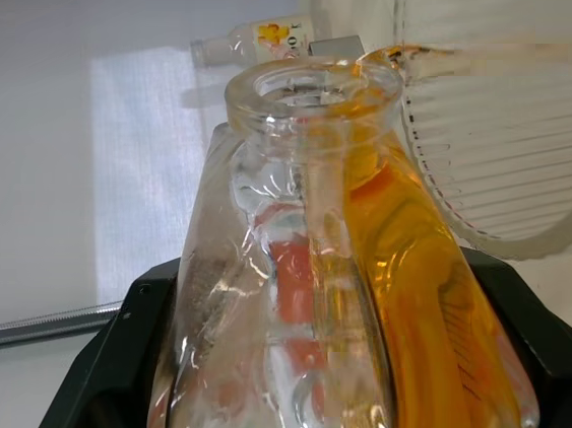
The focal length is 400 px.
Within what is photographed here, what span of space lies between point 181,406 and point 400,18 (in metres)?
0.31

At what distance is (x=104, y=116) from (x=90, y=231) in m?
0.21

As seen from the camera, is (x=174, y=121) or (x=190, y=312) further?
(x=174, y=121)

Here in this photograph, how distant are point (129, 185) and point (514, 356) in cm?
69.2

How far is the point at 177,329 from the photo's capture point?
65 millimetres

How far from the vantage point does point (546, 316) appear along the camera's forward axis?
67 mm

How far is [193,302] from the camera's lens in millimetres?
67

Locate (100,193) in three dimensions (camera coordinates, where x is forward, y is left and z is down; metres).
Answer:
(0.674, 0.320, -0.036)

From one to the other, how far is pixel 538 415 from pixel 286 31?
55.9 cm

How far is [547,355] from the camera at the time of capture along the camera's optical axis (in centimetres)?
6.1

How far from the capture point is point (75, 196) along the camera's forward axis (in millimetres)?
670

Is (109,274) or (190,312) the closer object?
(190,312)

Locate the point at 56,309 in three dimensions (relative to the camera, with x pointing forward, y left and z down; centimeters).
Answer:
(63.7, 37.8, 15.8)

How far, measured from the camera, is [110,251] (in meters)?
0.66

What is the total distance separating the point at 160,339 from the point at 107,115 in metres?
0.73

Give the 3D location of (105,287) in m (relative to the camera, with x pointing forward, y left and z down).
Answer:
(0.647, 0.300, 0.122)

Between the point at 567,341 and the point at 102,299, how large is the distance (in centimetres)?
68.7

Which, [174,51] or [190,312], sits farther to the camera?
[174,51]

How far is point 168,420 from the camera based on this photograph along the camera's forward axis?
5.8cm

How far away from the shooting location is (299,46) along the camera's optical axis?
0.55 meters

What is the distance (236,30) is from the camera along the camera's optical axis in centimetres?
56.0
